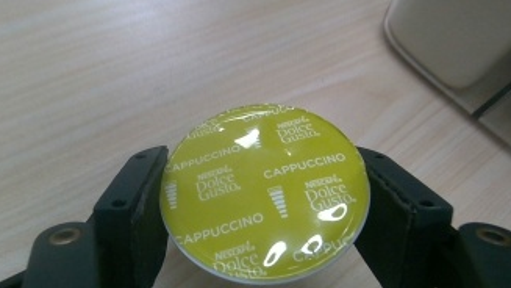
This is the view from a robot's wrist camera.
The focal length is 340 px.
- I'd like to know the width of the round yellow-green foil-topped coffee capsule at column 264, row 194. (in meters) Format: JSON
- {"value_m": 0.049}
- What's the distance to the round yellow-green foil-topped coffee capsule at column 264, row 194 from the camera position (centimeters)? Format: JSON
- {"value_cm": 7.8}
